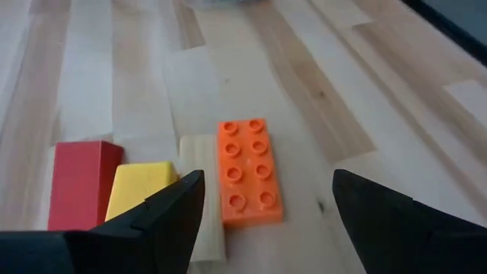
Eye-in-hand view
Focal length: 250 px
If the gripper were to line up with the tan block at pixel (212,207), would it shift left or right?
left

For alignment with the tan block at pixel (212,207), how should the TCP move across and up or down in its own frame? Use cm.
left: 3.0, down: 3.4

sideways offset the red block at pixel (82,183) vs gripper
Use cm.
left: 9.9

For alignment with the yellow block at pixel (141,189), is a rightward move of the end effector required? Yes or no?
no

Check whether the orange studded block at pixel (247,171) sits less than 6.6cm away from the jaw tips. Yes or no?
yes

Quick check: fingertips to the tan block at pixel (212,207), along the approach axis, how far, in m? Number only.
0.029

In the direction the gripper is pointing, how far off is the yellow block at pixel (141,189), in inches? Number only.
0.4

